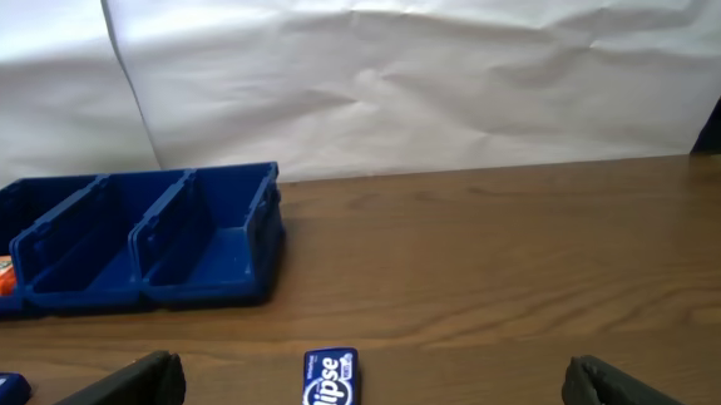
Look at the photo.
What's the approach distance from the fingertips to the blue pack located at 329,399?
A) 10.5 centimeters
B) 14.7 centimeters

A

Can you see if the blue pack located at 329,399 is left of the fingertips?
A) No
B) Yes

B

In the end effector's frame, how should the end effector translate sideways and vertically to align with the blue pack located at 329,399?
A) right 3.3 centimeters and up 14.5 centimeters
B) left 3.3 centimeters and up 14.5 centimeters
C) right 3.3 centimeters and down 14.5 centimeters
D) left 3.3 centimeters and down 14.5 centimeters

D

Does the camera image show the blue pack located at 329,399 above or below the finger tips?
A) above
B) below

B

